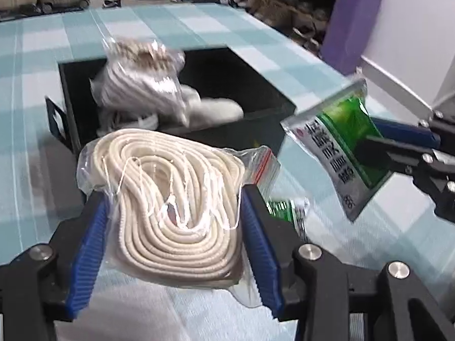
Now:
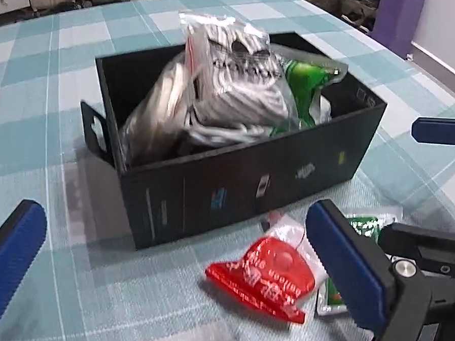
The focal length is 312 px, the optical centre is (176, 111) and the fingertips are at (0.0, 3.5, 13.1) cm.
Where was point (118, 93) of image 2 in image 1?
[74, 92]
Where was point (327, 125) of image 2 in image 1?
[235, 121]
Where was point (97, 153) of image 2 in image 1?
[59, 139]
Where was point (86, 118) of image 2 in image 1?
[50, 112]
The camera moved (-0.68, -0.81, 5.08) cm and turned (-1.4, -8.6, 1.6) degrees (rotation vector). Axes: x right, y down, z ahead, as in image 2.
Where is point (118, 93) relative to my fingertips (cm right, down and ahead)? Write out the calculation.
In image 1: (74, 92)
Lens distortion: small
Without the rotation = (74, 92) rotated by (1.4, 8.6, -1.6) degrees = (123, 87)
Disparity in y = 87 - 93 = -6 px, too small to triangulate
Estimated depth: about 23.9 cm
Right of the camera = (x - centre x) * depth / focal length = (118 - 176) * 23.9 / 312 = -4.4 cm
Down from the camera = (y - centre y) * depth / focal length = (93 - 111) * 23.9 / 312 = -1.4 cm
From the fingertips = (right, down, depth) - fingertips = (-4.4, -1.4, 23.9) - (0.0, 3.5, 13.1) = (-4.4, -4.9, 10.8) cm
Between the fingers? no
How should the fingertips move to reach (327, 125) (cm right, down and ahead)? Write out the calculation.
In image 1: (235, 121)
Lens distortion: too large to triangulate
Estimated depth: about 16.1 cm
Right of the camera: about 8.5 cm
Down from the camera: about 0.7 cm
From the fingertips = (right, down, depth) - fingertips = (8.5, 0.7, 16.1) - (0.0, 3.5, 13.1) = (8.5, -2.8, 3.0) cm
Between the fingers? no
